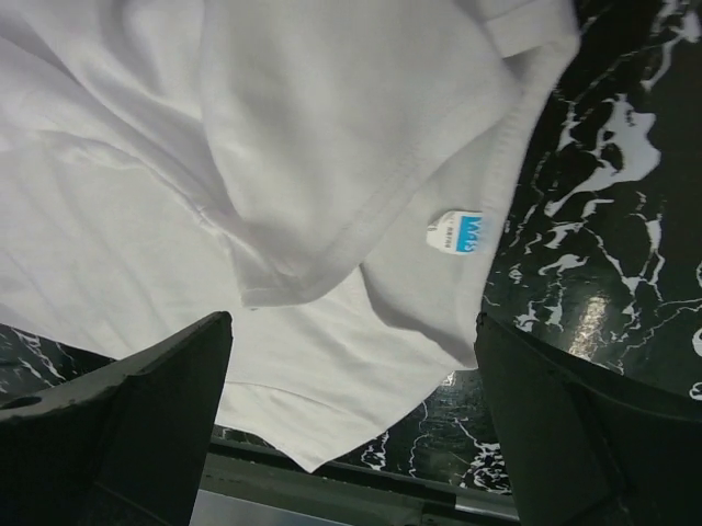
> Teleop check — nudging the hand 5.9 in forward, would it still be short of the white cloth at x=211, y=156? Answer yes or no.
no
> Would you say the white cloth at x=211, y=156 is left or right of the gripper? Use a full sentence.
Aligning the TCP with the white cloth at x=211, y=156 requires a shift to the left.
